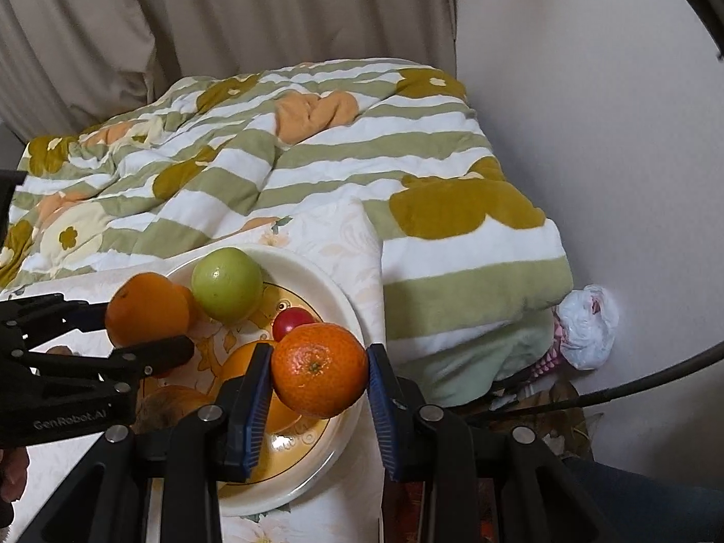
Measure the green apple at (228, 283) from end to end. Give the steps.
Actual size ~ 5.2 cm
Edge pixels: (203, 309), (253, 259)
Apparent size = sqrt((253 - 203)**2 + (309 - 259)**2) = 71 px
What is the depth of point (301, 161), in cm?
66.2
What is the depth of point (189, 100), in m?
0.91
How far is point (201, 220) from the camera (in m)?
0.54
